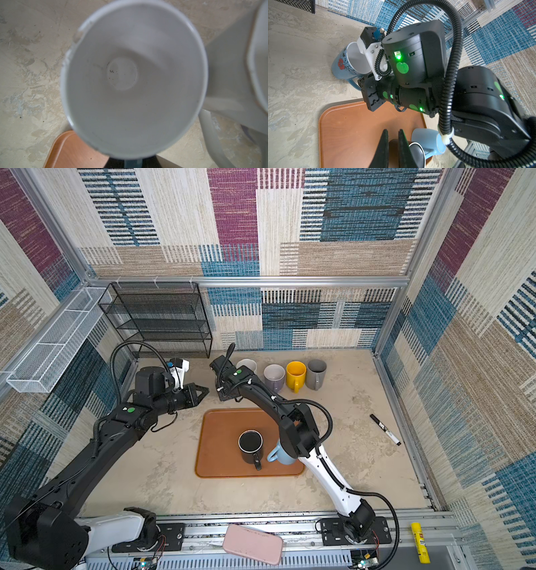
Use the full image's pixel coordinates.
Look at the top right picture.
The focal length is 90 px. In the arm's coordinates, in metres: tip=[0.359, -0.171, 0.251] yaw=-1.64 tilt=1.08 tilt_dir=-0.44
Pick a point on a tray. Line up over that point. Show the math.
Tray: pixel (349, 131)
Going straight down, the gripper lands at: (349, 136)
Gap right in the image ≈ -0.003 m
Gap up in the image ≈ 0.012 m
Image right, in the arm's axes = (cos(yaw), sin(yaw)) = (cos(-1.64), sin(-1.64)) = (-0.069, -0.998)
Image up, in the arm's axes = (-sin(yaw), cos(yaw)) = (0.998, -0.069)
Move = gap right × image right + gap up × image up = -0.003 × (-0.069, -0.998) + 0.012 × (0.998, -0.069) = (0.012, 0.002) m
Goal = tip + move = (0.359, -0.171) + (0.012, 0.002) = (0.371, -0.169) m
Length of the move = √(0.012² + 0.002²) = 0.012 m
Lined up before moving (within 0.02 m)? 0.012 < 0.02, so yes
